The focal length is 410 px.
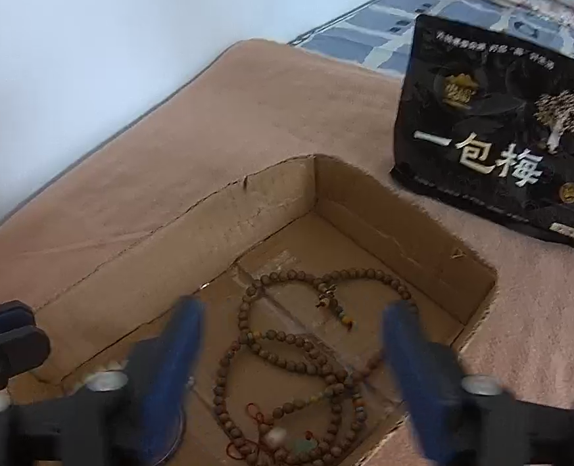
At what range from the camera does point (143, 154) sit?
0.398m

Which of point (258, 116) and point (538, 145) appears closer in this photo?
point (538, 145)

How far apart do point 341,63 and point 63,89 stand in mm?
350

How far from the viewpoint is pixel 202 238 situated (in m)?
0.271

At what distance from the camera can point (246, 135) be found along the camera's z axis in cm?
41.0

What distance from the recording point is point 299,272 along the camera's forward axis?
284 mm

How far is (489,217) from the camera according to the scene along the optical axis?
12.54 inches

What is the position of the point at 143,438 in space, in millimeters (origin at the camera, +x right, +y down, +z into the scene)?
(-27, 39, 65)

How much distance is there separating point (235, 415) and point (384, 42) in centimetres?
60.0

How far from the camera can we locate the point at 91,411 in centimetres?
6.6

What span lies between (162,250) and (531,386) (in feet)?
0.859

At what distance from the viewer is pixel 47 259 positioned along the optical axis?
31.0 cm

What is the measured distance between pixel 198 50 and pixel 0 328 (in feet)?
1.492

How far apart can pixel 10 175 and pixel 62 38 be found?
0.500 ft

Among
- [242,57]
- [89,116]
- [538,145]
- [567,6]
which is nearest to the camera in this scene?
[538,145]

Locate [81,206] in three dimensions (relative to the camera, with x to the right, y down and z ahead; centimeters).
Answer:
(-19.6, -2.2, 35.1)

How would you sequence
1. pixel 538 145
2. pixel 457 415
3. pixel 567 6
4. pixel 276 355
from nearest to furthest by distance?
1. pixel 457 415
2. pixel 276 355
3. pixel 538 145
4. pixel 567 6

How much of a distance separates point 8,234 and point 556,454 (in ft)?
1.396

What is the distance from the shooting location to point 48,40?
31.6cm

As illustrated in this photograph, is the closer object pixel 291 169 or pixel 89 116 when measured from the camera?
pixel 291 169

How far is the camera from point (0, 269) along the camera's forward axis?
11.95 inches

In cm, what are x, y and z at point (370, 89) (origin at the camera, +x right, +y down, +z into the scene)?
(10.1, -17.3, 46.0)

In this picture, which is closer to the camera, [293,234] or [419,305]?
[419,305]
